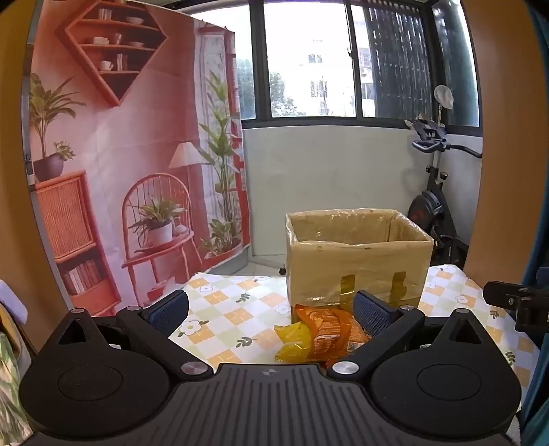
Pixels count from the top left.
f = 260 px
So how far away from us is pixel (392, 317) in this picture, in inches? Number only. 3.8
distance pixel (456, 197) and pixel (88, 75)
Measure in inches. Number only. 86.1
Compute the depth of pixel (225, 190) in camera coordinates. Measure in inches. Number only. 58.9
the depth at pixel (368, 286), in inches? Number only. 18.6
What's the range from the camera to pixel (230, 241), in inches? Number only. 62.4
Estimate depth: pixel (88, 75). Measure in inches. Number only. 26.1
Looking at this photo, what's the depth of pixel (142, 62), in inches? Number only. 33.5
